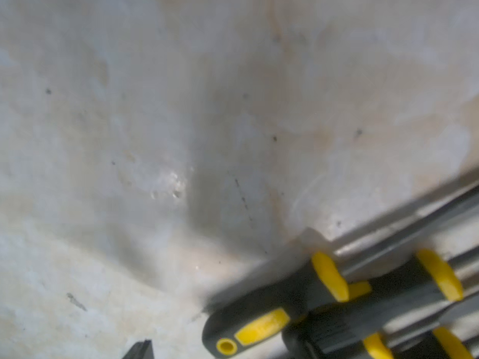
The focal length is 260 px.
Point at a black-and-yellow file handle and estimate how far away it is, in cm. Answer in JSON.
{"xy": [254, 318], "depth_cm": 10.1}
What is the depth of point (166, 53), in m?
0.074
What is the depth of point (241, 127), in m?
0.080
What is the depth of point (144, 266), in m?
0.111
